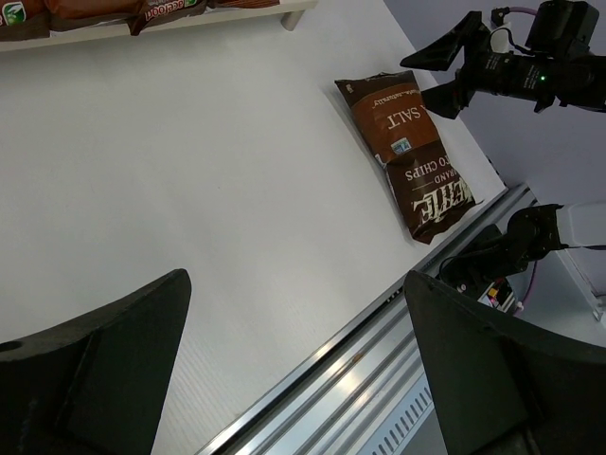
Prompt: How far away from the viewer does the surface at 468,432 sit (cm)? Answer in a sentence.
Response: The z-distance from the camera to the surface at 468,432 is 9.6 cm.

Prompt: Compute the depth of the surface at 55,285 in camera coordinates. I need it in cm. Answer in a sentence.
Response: From the lens, the surface at 55,285 is about 31.0 cm away.

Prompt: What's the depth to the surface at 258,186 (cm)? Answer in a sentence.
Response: From the viewpoint of this photo, the surface at 258,186 is 44.9 cm away.

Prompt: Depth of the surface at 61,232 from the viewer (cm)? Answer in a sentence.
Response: Along the camera's viewing axis, the surface at 61,232 is 32.6 cm out.

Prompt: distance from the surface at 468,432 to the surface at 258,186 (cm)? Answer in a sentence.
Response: Going straight from the surface at 468,432 to the surface at 258,186 covers 38.2 cm.

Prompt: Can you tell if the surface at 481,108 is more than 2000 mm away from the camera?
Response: No

